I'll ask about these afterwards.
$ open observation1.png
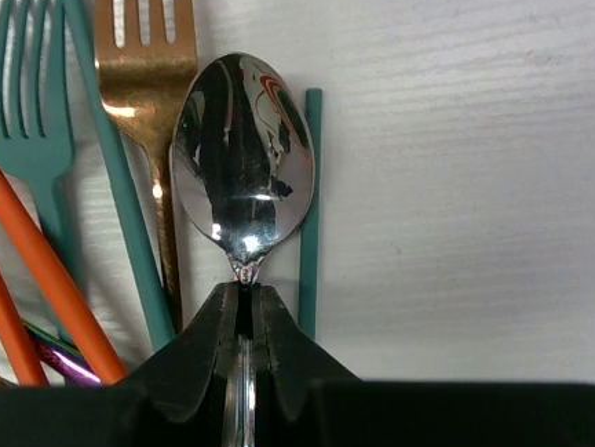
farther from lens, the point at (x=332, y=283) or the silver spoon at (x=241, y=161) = the point at (x=332, y=283)
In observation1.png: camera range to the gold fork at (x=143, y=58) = 0.126 metres
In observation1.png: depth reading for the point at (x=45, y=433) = 0.031 metres
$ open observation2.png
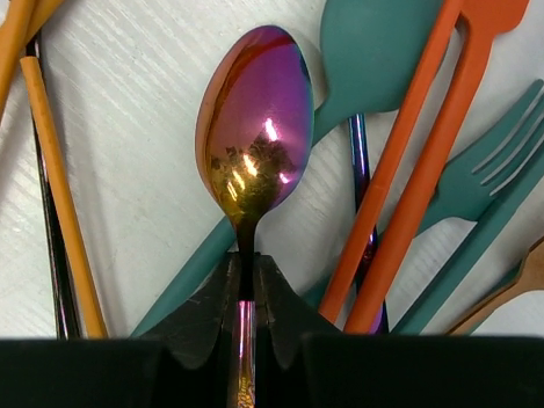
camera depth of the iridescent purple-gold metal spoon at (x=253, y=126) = 0.118 metres
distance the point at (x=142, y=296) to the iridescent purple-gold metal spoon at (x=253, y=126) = 0.072 metres
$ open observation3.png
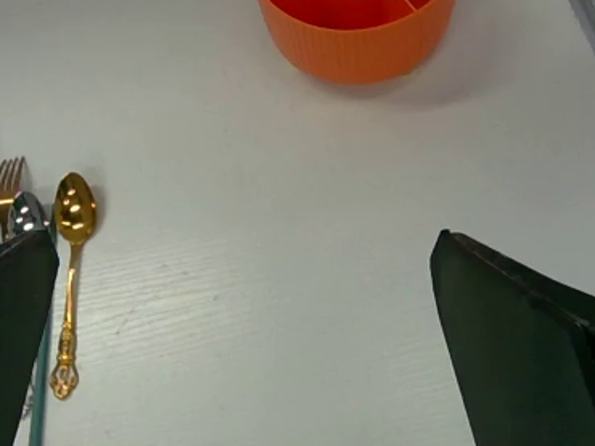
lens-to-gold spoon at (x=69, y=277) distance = 0.466 metres
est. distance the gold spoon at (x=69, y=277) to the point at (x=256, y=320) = 0.145 metres
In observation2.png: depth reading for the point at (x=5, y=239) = 0.142 metres
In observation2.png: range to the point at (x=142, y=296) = 0.152 metres
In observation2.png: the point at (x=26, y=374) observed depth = 0.032 metres
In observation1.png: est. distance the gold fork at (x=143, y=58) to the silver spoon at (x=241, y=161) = 0.034 metres
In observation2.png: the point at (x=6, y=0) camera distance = 0.121 metres
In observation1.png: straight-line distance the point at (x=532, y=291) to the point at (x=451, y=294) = 0.022 metres
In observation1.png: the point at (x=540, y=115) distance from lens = 0.143 metres
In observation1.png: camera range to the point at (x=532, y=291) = 0.154 metres
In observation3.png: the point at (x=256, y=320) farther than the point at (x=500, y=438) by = 0.328 metres
